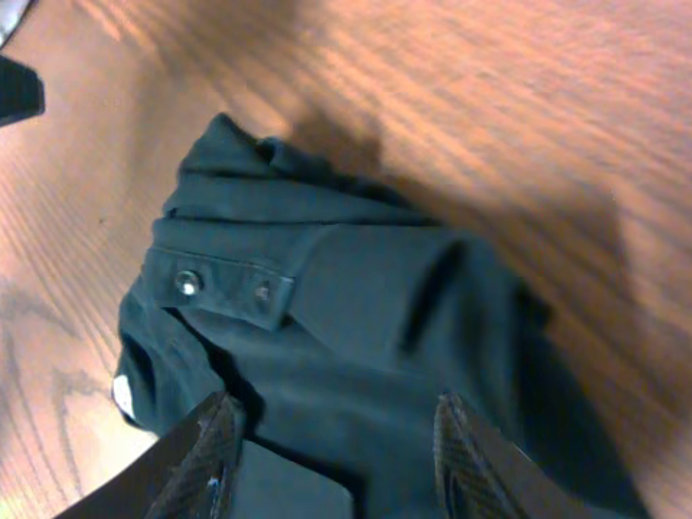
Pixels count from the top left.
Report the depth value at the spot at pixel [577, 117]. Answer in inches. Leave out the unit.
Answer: 8.4
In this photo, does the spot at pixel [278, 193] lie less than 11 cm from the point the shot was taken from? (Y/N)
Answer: N
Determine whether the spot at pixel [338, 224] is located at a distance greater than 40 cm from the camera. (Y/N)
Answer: N
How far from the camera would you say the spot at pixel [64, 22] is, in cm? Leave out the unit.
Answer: 37.3
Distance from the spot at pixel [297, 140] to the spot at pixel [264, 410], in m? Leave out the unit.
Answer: 0.150
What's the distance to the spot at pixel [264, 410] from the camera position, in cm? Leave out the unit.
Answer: 20.1
